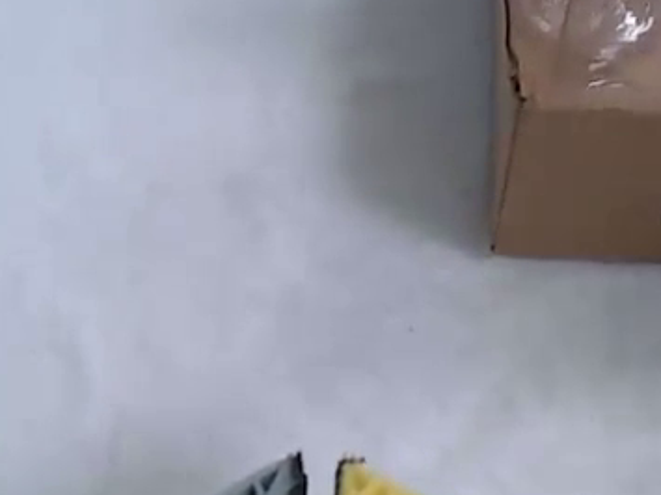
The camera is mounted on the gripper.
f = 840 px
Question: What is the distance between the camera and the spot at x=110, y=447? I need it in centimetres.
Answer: 17.0cm

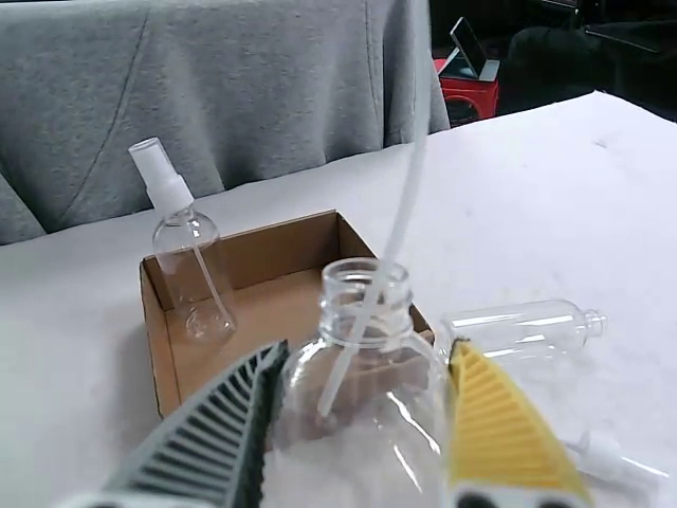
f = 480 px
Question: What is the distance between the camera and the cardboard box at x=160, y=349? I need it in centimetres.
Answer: 35.5cm

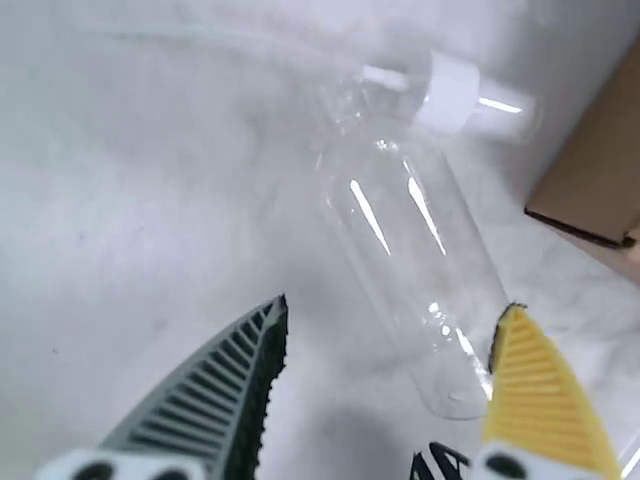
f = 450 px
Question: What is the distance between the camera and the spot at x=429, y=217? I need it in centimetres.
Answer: 16.6cm

